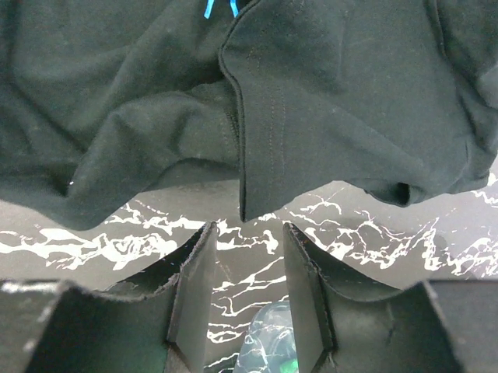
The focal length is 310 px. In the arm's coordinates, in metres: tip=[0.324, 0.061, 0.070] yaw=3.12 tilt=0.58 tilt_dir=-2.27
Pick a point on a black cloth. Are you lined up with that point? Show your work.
Black cloth: pixel (130, 97)
Where the gripper would land: (213, 183)
Error right in the picture ≈ -0.043 m
Error up in the picture ≈ 0.061 m
Picture right, in the arm's axes = (cos(yaw), sin(yaw)) = (cos(3.12), sin(3.12)) = (-1.000, 0.022)
Picture up, in the arm's axes = (-sin(yaw), cos(yaw)) = (-0.022, -1.000)
Move = error right · picture right + error up · picture up = -0.043 · (-1.000, 0.022) + 0.061 · (-0.022, -1.000) = (0.042, -0.062) m
Goal = tip + move = (0.324, 0.061) + (0.042, -0.062) = (0.366, -0.001) m
Length of the move = √(0.042² + (-0.062)²) = 0.075 m
Lined up (within 0.02 m)? 0.075 ≥ 0.02, so no
